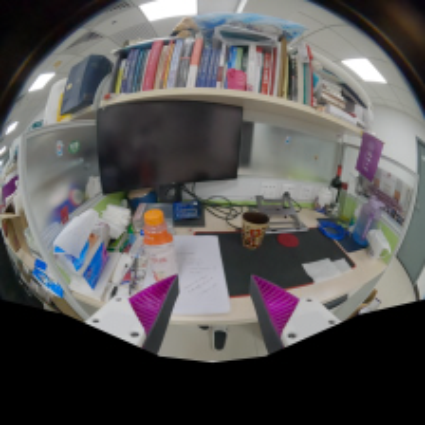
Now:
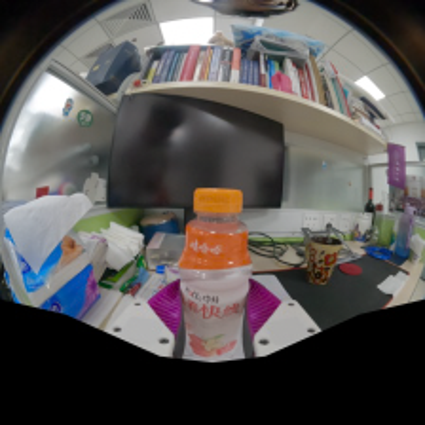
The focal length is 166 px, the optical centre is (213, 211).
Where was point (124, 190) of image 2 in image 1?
[113, 182]
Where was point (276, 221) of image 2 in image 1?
[235, 187]
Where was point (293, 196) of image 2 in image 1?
[252, 167]
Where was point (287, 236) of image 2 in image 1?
[245, 199]
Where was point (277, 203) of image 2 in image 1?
[234, 176]
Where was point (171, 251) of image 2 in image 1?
hidden
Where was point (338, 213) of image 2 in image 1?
[299, 184]
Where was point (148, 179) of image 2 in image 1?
[129, 171]
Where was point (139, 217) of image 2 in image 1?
[128, 190]
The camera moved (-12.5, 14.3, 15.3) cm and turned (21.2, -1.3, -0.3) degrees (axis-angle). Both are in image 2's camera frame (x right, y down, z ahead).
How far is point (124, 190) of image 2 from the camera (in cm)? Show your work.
Match in image 1: (113, 182)
Lens distortion: too large to triangulate
Depth by eye ≈ 38.5 cm
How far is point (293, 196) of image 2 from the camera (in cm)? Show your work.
Match in image 1: (252, 167)
Lens distortion: too large to triangulate
Depth by eye ≈ 63.8 cm
